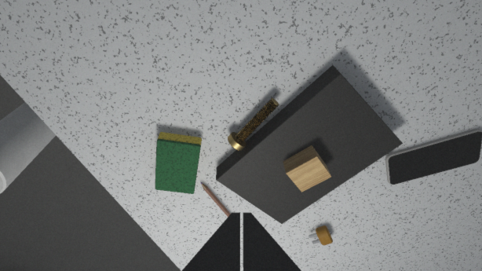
Question: Looking at the image, is the box located at <301, 127> situated on the gripper's left or right?
Answer: right

Question: How much more forward travel do the fingers need to be level with the box located at <301, 127>? [inches] Leave out the unit.
Answer: 11.8

Question: In this wrist-cam shot, is the pencil located at <215, 199> on the left or the right side of the fingers?
Answer: left

Question: Estimate how much forward motion is left before the fingertips come level with the bolt located at <251, 125>. [inches] Leave out the unit.
Answer: 12.3

Question: My fingers need to get to the surface at <345, 50>. Left or right, up or down, forward or back, by how much each? [inches]
Answer: 5.6 to the right, 1.4 up, 12.5 forward

